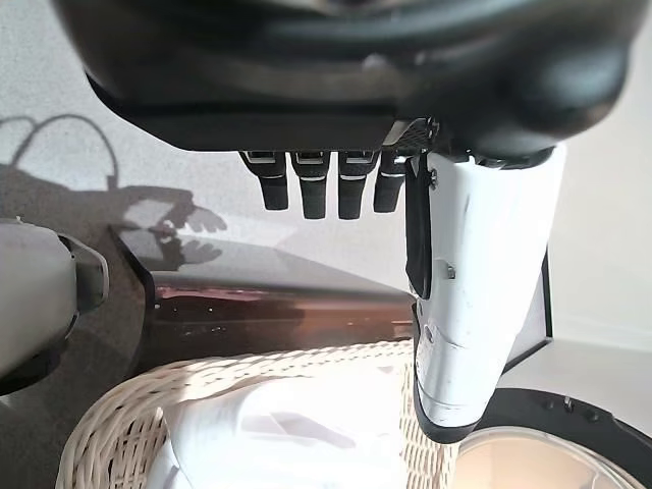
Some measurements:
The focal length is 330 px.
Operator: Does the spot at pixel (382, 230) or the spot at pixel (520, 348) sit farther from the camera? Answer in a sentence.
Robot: Of the pair the spot at pixel (382, 230) and the spot at pixel (520, 348), the one farther out is the spot at pixel (520, 348).
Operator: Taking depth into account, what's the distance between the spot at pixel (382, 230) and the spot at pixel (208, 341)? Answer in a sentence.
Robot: distance from the spot at pixel (382, 230) to the spot at pixel (208, 341) is roughly 67.6cm
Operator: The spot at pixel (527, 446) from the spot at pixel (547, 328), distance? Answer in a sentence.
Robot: The distance of the spot at pixel (527, 446) from the spot at pixel (547, 328) is about 129.4cm.
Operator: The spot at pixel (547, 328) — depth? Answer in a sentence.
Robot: The picture puts the spot at pixel (547, 328) at a depth of 148.4cm.
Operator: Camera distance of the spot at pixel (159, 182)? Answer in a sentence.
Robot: The distance from the camera to the spot at pixel (159, 182) comes out to 52.4cm.
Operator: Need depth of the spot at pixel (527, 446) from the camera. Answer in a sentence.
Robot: The range from the camera to the spot at pixel (527, 446) is 41.0cm.
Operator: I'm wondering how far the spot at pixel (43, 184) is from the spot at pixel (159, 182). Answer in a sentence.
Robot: Measured point to point, the spot at pixel (159, 182) and the spot at pixel (43, 184) are 14.1cm apart.
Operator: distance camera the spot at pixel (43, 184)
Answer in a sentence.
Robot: Seen from the camera, the spot at pixel (43, 184) lies at a depth of 43.4cm.
